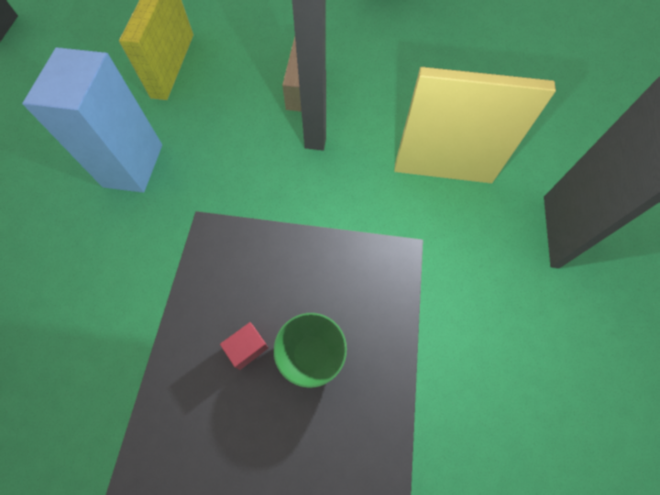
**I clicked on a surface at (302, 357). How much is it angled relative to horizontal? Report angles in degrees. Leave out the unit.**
0

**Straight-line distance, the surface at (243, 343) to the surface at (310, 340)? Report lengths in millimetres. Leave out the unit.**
166

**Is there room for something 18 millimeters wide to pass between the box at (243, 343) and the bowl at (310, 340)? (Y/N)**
Y

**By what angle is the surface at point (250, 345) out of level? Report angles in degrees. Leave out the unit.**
0

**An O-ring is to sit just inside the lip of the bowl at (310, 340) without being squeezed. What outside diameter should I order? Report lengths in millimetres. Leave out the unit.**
161

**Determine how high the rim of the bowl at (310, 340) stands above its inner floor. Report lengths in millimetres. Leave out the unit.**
76

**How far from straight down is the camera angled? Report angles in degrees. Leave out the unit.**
24

